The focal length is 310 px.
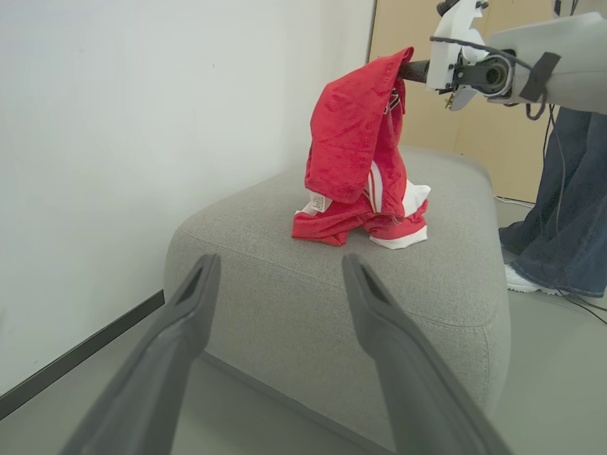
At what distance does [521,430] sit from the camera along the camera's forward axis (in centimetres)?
59.4

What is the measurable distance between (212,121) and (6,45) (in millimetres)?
502

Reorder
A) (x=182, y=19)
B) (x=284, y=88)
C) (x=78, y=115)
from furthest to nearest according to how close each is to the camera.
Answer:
(x=284, y=88) → (x=182, y=19) → (x=78, y=115)

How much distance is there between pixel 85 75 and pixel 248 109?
0.546 metres

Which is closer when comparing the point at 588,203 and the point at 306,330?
the point at 306,330

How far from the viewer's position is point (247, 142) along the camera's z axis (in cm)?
109.1

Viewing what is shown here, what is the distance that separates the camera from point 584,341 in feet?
2.743

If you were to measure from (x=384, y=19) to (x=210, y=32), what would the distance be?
138.8 centimetres

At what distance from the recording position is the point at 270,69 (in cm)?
108.7

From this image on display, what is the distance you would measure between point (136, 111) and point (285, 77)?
0.689 metres

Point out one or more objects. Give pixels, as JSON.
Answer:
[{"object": "seat", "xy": [439, 284]}]

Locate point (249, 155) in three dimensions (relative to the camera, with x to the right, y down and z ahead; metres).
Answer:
(-0.197, -0.263, 1.125)

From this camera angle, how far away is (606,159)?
0.785 metres

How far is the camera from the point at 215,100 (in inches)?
34.41

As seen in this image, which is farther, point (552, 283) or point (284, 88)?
point (284, 88)

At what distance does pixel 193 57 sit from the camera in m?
0.754

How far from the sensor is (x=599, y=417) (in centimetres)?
62.3

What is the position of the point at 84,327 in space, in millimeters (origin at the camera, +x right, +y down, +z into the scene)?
(-523, 238, 689)
